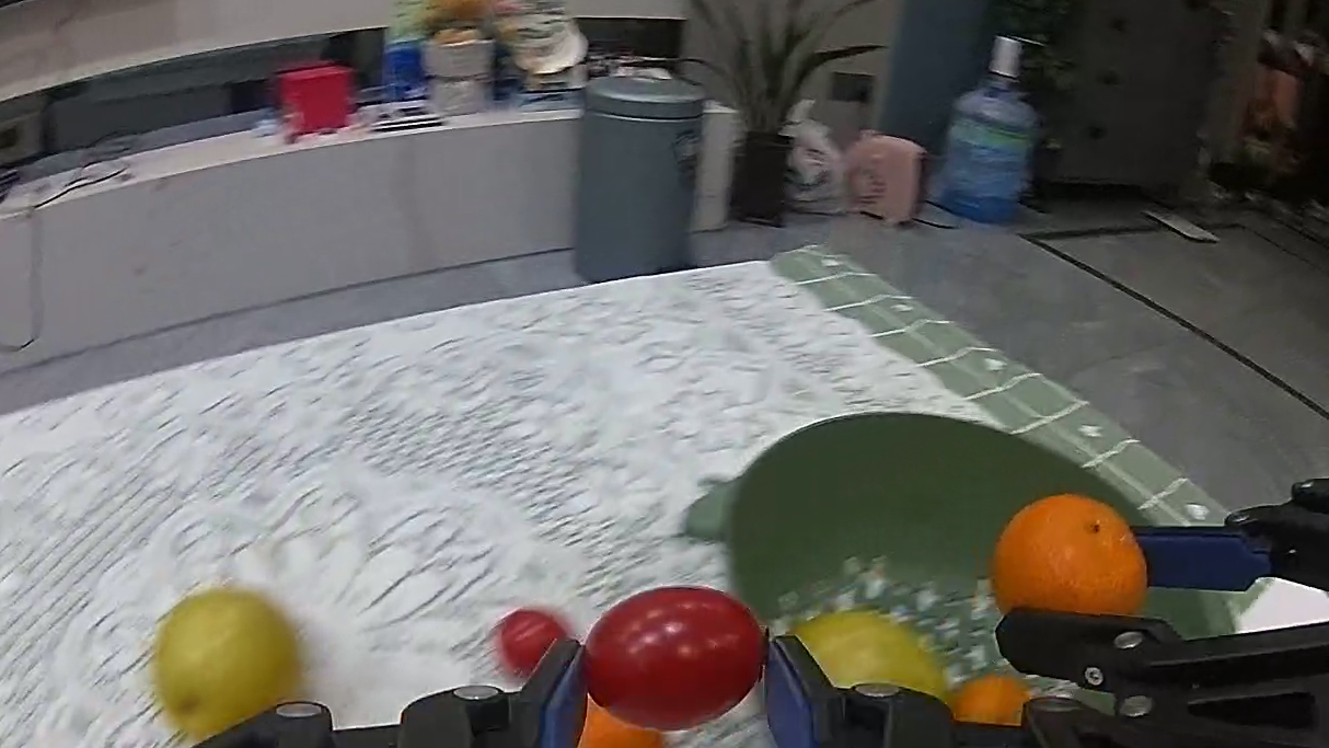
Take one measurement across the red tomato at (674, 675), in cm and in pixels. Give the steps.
True size ≈ 2.6 cm
Edges: (674, 587), (674, 729)
Size in the image = 729 - 587 = 142 px
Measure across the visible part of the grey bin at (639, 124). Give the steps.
True size ≈ 23.3 cm
Edges: (578, 176), (697, 185)
Size in the image = sqrt((697 - 578)^2 + (185 - 176)^2) = 119 px
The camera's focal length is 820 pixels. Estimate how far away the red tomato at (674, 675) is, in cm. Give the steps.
Depth = focal length * true size / size in the image = 820 * 2.6 / 142 = 15.0 cm
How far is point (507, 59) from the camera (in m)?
1.600
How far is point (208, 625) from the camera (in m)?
0.246
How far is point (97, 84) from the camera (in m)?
1.207
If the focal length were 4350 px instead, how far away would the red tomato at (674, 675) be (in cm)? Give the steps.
Depth = focal length * true size / size in the image = 4350 * 2.6 / 142 = 79.6 cm
